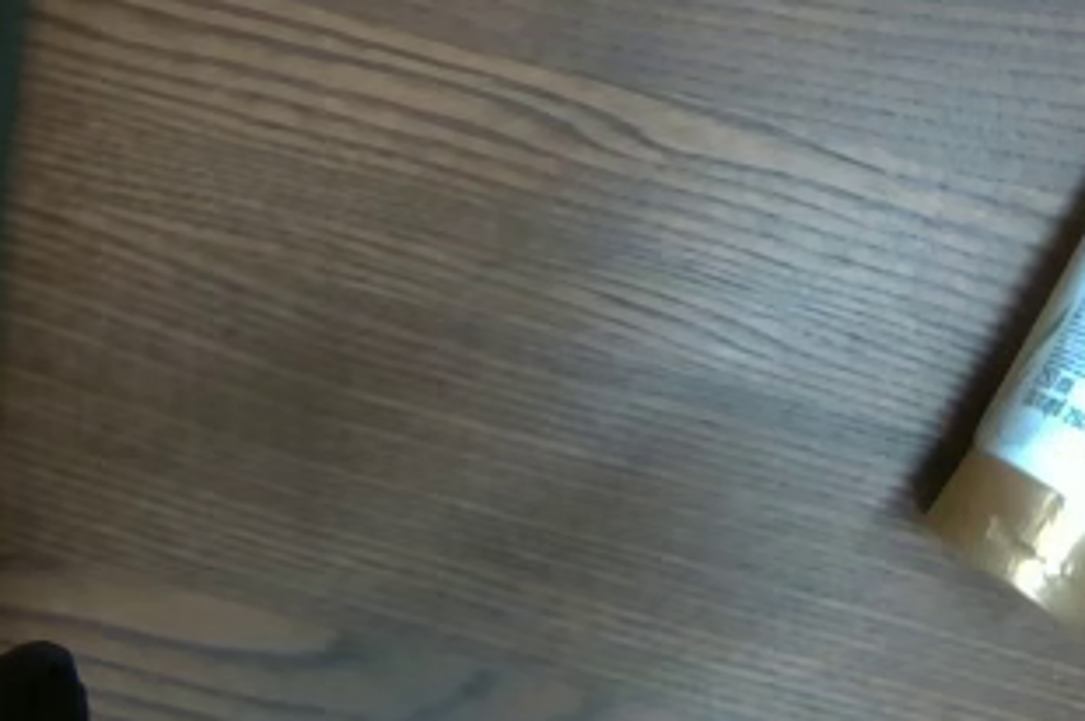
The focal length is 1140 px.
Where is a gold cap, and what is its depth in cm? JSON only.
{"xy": [1037, 544], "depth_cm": 27.0}
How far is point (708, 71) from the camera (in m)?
0.31
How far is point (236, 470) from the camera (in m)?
0.31
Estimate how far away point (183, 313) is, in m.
0.31
